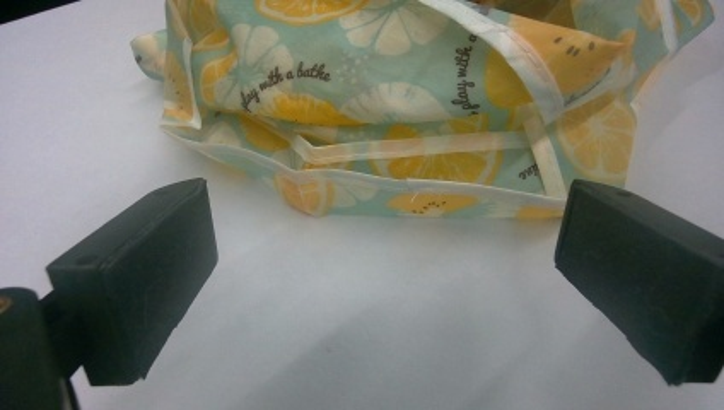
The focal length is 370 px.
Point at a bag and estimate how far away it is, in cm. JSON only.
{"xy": [400, 106], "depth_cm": 12.4}
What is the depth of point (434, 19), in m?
0.121
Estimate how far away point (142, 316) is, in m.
0.066
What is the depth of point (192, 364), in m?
0.117
